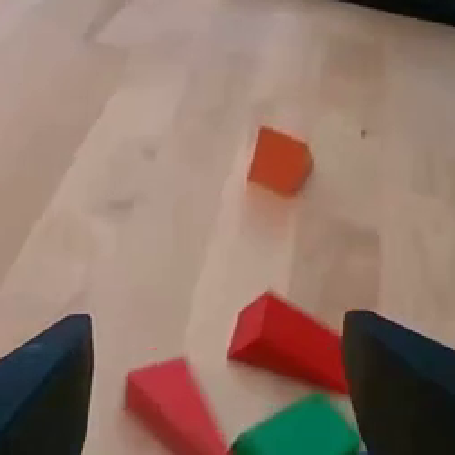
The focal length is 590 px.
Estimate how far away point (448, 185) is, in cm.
37.9
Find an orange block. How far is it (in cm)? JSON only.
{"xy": [284, 161], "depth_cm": 34.3}
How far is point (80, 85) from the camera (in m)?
0.411
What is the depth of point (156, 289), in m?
0.303
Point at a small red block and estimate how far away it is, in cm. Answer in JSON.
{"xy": [284, 342], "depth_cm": 26.7}
